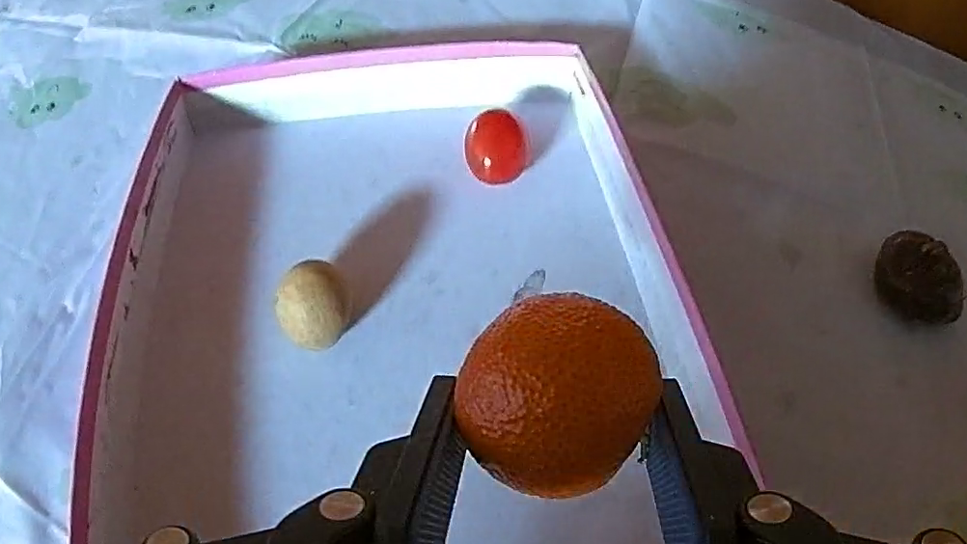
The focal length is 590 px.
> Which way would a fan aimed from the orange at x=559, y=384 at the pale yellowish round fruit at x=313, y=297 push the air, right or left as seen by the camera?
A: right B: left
B
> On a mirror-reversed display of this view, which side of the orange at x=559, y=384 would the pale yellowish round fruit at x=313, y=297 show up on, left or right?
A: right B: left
A
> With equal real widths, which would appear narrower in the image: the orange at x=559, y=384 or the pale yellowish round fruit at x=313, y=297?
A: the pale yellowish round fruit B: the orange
A
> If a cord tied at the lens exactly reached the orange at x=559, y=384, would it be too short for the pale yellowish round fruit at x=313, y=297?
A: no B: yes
B
